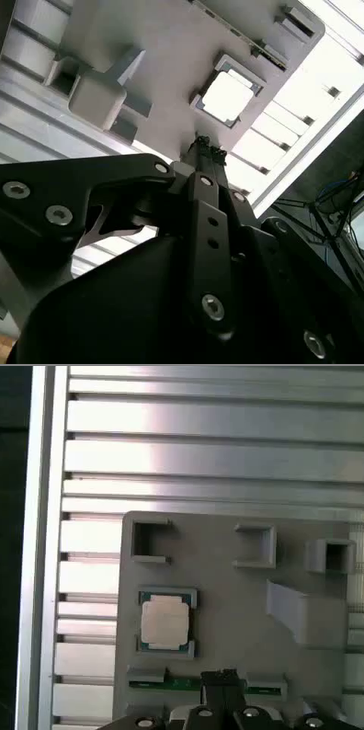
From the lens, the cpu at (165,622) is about 33.6 centimeters away.
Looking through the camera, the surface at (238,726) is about 10.7 centimeters away.
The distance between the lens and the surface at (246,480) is 35.6 centimeters.
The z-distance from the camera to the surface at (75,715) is 35.9 centimeters.
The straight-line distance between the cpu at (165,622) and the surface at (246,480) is 15.7 centimeters.
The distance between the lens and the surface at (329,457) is 35.2 centimeters.
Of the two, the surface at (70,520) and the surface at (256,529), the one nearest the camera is the surface at (256,529).
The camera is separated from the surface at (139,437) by 36.2 centimeters.
